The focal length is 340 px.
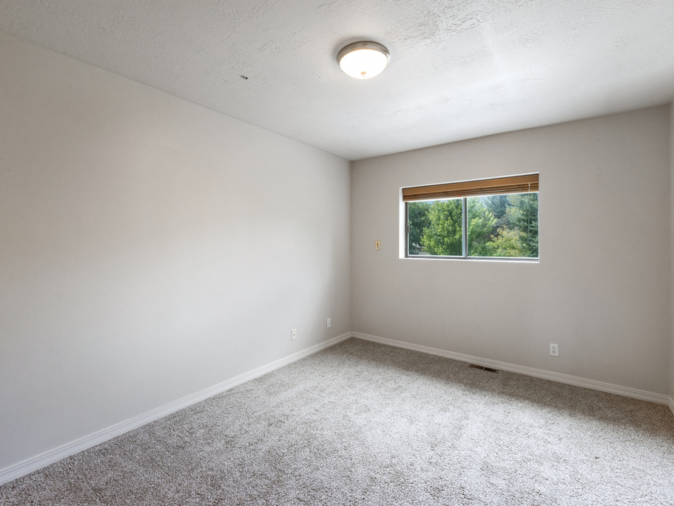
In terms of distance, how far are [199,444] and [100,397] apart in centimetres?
73

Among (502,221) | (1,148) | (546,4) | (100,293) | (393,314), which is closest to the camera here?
(546,4)

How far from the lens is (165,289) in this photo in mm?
2643

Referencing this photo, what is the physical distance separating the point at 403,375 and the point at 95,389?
98.3 inches

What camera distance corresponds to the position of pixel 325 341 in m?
4.24

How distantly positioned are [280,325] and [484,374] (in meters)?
2.11

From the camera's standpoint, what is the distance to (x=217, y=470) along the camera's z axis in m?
1.99

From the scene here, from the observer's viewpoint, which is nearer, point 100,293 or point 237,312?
point 100,293

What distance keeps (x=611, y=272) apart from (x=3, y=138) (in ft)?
14.3

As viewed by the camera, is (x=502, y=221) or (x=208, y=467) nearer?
(x=208, y=467)

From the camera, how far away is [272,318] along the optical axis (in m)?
3.53

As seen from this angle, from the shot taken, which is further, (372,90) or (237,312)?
(237,312)

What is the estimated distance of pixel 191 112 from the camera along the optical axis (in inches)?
110

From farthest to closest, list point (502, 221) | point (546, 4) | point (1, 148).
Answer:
point (502, 221) > point (1, 148) > point (546, 4)

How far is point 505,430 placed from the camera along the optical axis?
7.78 feet

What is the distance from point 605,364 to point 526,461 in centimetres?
154

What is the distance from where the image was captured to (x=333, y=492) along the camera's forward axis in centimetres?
180

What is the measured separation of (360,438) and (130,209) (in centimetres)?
224

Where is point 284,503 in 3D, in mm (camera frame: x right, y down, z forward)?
(-263, 1256, 1729)

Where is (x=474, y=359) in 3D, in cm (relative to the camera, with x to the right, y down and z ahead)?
(147, 114, 364)

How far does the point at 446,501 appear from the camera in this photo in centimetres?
172

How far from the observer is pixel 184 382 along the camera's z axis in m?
2.78

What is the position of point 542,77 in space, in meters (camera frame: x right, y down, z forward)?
(1.40, -1.19, 2.30)
